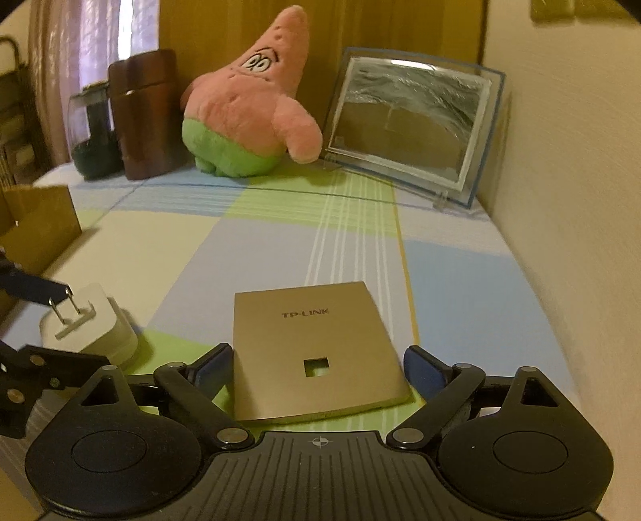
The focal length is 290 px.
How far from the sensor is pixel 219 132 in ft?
0.971

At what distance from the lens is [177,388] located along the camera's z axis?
75 millimetres

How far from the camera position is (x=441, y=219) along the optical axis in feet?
0.956

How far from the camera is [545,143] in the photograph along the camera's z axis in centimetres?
19.5

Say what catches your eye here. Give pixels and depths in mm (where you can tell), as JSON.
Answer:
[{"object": "dark glass jar", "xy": [92, 136]}, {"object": "wall", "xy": [569, 200], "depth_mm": 169}, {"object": "adapter", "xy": [88, 325], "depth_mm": 131}, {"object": "flat gold TP-LINK panel", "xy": [317, 353], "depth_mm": 137}]

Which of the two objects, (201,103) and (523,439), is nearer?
(523,439)

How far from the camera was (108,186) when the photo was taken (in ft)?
1.188

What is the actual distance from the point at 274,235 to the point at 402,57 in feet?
0.916

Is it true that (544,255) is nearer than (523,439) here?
No

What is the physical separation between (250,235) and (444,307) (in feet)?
0.547

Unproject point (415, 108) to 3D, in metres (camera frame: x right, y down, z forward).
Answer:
(0.112, -0.199, 0.300)

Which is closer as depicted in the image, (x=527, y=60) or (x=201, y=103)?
(x=527, y=60)

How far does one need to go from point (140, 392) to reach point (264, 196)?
265 mm

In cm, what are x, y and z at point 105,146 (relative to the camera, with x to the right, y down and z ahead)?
(-35.0, -21.2, 36.1)

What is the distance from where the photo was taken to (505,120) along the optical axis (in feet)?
0.880

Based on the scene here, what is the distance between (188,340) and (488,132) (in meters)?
0.339

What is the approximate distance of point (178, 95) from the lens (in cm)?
34.7

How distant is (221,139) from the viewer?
0.301 metres
